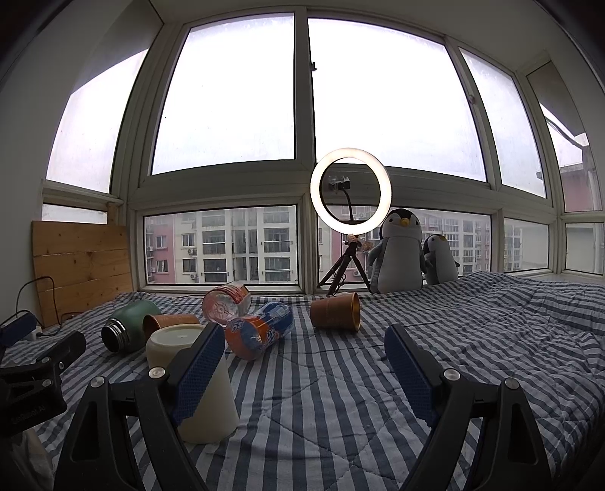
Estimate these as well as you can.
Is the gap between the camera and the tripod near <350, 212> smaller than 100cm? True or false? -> True
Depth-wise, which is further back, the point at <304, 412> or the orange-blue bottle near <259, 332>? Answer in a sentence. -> Out of the point at <304, 412> and the orange-blue bottle near <259, 332>, the one further from the camera is the orange-blue bottle near <259, 332>.
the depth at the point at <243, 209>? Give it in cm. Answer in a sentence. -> The point at <243, 209> is at a depth of 80.1cm.
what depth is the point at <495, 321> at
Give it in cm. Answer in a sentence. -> The point at <495, 321> appears at a camera distance of 35.5cm.
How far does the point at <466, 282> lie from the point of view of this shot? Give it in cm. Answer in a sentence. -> The distance between the lens and the point at <466, 282> is 62.7cm.
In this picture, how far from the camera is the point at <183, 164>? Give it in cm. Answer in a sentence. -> In this image, the depth of the point at <183, 164> is roughly 75.5cm.
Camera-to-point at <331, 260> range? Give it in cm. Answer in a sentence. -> The camera depth at the point at <331, 260> is 82.1cm.
